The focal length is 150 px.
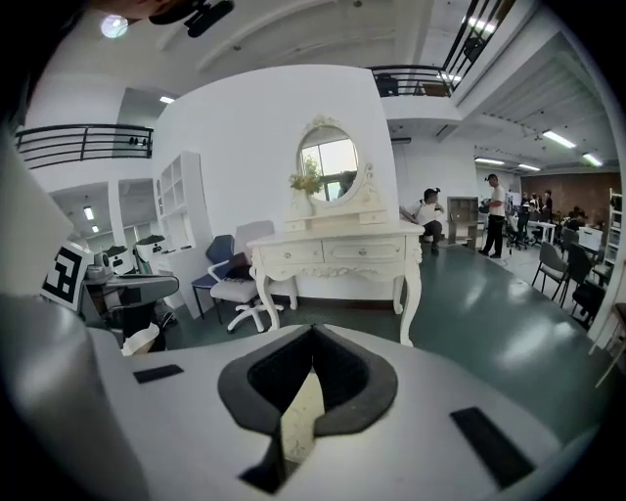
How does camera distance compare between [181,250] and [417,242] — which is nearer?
[417,242]

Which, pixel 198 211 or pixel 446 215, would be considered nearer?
pixel 198 211

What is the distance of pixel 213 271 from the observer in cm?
116.9

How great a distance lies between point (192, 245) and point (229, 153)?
1.083 metres

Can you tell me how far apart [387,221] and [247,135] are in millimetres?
1363

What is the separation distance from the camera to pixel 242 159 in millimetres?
1139

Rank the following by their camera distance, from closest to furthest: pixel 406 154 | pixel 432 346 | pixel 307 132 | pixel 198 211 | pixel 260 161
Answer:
pixel 432 346
pixel 307 132
pixel 260 161
pixel 198 211
pixel 406 154

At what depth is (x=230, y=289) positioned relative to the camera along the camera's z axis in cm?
100.1

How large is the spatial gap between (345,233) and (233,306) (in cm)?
144.2

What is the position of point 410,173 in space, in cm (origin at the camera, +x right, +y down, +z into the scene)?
(199.0, -164.1, 246.5)

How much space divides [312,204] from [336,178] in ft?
0.827

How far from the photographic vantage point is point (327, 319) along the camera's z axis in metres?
1.156

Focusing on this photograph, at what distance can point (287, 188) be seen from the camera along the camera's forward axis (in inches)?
42.52

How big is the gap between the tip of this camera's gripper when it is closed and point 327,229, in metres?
0.838

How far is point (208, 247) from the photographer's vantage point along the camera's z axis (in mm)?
1505

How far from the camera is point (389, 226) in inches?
27.14

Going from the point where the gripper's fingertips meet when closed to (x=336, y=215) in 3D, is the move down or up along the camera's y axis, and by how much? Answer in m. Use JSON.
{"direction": "up", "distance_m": 0.304}

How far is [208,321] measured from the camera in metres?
1.258

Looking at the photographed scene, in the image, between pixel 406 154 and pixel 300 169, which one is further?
pixel 406 154

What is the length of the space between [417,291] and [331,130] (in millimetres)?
1119

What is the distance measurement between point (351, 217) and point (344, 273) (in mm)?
398

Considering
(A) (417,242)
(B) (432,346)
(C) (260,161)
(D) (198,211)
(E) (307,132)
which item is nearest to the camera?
(A) (417,242)

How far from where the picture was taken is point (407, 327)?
26.76 inches

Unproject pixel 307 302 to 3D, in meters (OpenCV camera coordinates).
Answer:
(-0.044, 0.461, 1.367)

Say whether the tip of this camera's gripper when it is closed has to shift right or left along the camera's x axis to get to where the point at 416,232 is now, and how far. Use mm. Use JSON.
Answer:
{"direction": "right", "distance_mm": 440}

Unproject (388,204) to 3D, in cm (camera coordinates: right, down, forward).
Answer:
(49.4, -31.9, 86.7)

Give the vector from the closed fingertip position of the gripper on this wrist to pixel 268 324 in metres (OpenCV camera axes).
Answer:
(-0.363, 0.539, 1.052)
